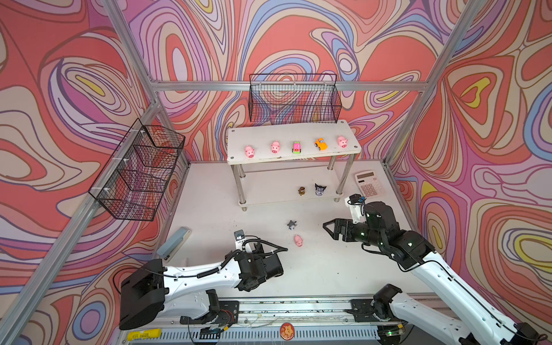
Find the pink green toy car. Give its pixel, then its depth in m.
(296, 149), 0.749 m
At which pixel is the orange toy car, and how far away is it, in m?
(319, 143), 0.777 m
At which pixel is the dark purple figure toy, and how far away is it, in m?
(319, 189), 0.959 m
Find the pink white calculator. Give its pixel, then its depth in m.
(369, 184), 1.104 m
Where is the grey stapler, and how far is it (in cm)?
(172, 245), 85.6 cm
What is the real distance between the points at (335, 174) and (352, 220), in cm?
47.5
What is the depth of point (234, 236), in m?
0.694
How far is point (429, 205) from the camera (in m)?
0.940
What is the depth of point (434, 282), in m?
0.460
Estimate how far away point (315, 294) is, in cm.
80.3
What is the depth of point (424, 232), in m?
0.969
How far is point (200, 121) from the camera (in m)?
1.066
